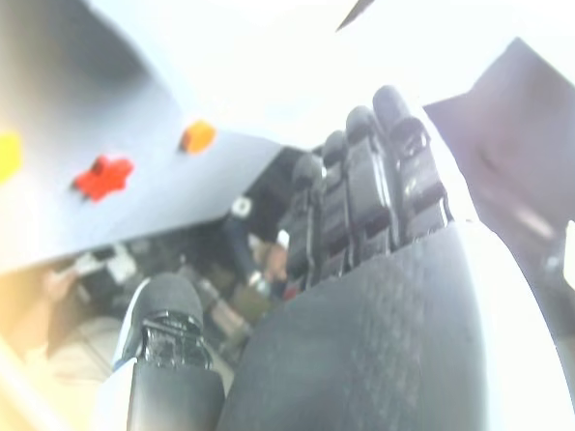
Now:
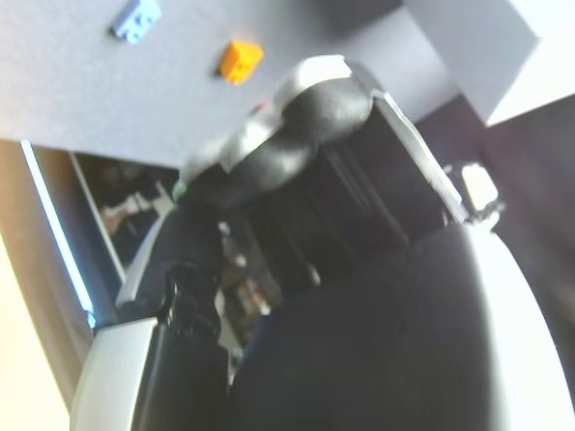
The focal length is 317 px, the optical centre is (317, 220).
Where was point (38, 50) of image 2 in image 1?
out of view
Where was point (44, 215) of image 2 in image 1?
out of view
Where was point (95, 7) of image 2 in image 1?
out of view
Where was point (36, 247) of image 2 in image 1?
out of view
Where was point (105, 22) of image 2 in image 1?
out of view
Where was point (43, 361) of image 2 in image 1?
out of view
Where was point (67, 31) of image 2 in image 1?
out of view
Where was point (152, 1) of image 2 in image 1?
out of view
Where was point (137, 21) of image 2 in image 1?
out of view
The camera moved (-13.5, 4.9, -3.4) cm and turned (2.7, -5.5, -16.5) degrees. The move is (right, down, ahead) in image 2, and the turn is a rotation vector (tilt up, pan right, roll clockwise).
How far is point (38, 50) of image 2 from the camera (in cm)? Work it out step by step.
Same point in image 1: out of view, so can't triangulate
Depth by eye: about 21.0 cm
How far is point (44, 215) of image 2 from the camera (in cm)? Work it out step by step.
Same point in image 1: out of view, so can't triangulate
Depth by eye: about 46.9 cm
